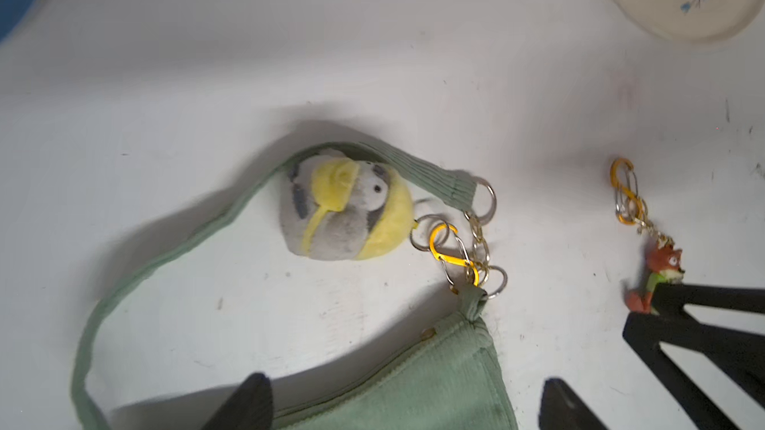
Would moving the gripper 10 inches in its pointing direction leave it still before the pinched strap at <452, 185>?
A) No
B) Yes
A
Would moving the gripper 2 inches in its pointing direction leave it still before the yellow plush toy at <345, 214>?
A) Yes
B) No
A
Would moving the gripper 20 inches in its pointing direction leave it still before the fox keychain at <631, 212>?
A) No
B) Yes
A
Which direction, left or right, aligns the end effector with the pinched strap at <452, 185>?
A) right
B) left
A
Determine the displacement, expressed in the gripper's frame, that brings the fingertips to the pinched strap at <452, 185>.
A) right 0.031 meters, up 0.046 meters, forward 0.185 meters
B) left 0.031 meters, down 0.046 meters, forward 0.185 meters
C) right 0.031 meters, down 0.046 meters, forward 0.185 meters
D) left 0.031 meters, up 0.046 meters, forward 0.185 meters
C
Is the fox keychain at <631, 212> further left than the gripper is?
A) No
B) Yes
A
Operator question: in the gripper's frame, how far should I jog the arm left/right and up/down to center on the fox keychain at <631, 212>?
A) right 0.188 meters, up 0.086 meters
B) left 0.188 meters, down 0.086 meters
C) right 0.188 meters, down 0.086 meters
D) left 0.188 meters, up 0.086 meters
C
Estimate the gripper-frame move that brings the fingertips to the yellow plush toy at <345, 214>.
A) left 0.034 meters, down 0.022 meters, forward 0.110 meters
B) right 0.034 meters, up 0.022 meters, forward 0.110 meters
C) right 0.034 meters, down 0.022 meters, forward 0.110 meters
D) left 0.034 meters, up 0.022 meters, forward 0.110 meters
A
